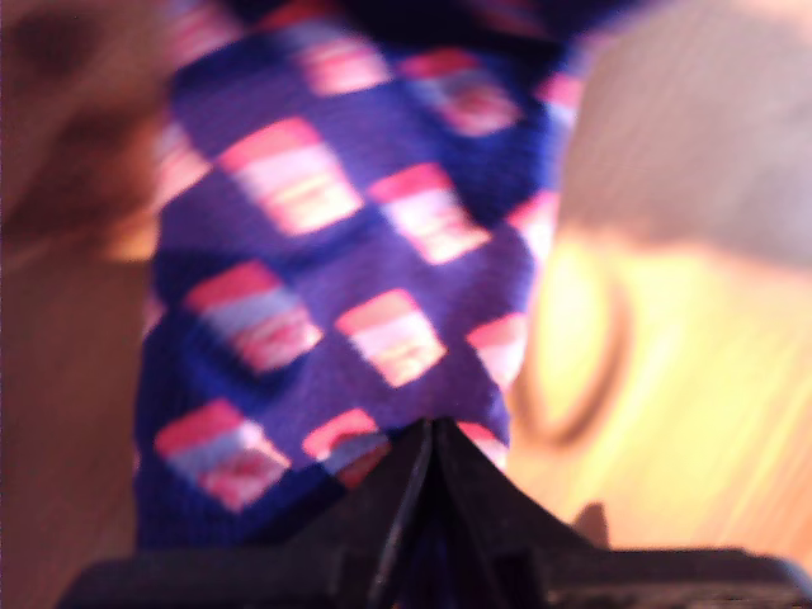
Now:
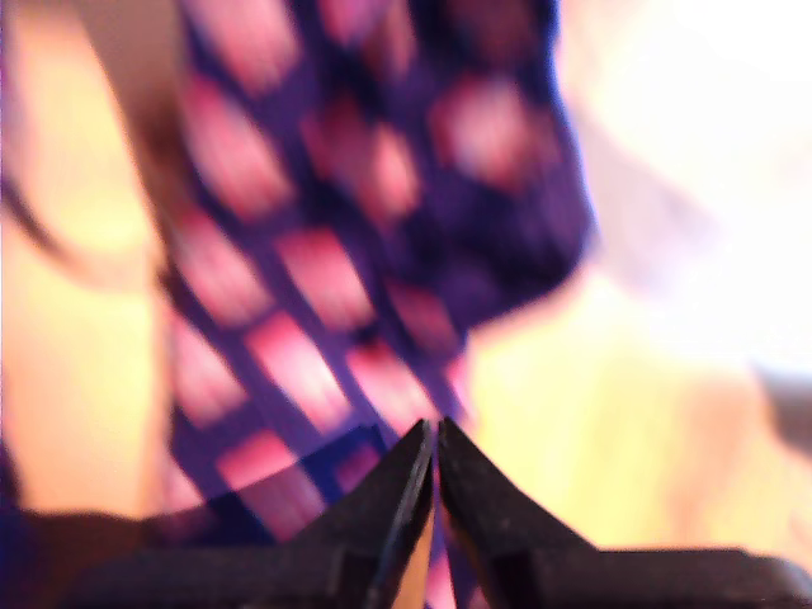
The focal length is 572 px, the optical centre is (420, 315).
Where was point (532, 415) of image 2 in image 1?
[579, 385]
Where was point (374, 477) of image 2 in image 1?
on the gripper
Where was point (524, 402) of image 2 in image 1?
[568, 368]
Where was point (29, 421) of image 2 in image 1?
out of view
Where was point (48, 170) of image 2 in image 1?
out of view
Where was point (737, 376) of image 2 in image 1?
out of view
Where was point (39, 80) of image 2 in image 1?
out of view
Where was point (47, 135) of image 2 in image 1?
out of view
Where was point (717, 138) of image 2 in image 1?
out of view
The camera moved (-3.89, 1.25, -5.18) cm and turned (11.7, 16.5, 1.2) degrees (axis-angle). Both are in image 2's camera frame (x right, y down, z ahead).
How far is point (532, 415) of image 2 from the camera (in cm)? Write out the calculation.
Match in image 1: (579, 385)
Lens distortion: small
Corrected for the turn = (579, 385) rotated by (-11.7, -16.5, -1.2) degrees = (416, 502)
Parallax in x = 416 − 532 = -116 px
Pixels from centre = 416 − 420 = -4 px
Depth = (focal length × move right − pixels from centre × move ahead) / parallax = (572 × (-3.89) − (-4) × (-5.18)) / (-116) = (-2225.08 − 20.72) / (-116) = -2245.8 / (-116) = 19.4 cm
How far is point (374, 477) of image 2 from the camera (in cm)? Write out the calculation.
Match in image 1: it moves with the camera, so can't triangulate
Estimated depth ≈ 10.1 cm
